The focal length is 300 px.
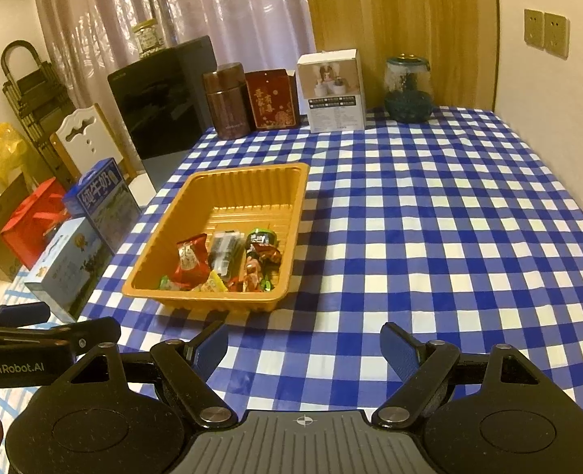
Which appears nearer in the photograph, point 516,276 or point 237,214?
point 516,276

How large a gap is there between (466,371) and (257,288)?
323mm

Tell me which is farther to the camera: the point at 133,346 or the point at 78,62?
the point at 78,62

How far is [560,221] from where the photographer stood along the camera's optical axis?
1.182 feet

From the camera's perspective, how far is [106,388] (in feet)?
0.19

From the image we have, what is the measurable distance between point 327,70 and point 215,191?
365mm

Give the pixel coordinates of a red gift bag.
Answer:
(32,220)

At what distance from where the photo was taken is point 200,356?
0.306ft

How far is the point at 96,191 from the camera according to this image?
0.86 meters

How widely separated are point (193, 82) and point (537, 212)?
101.0cm

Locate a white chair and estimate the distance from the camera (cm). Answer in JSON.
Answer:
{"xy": [87, 139], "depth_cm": 123.2}

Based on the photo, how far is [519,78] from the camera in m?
0.52

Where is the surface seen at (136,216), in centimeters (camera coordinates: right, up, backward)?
(-59.8, 8.6, -106.5)

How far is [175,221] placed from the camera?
44.9 centimetres

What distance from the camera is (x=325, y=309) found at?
34.8cm

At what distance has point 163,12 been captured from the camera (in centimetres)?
123.9

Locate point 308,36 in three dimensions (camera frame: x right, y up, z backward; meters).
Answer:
(0.079, 1.063, -1.353)

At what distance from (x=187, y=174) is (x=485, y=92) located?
2.741ft

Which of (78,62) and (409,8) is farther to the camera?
(78,62)
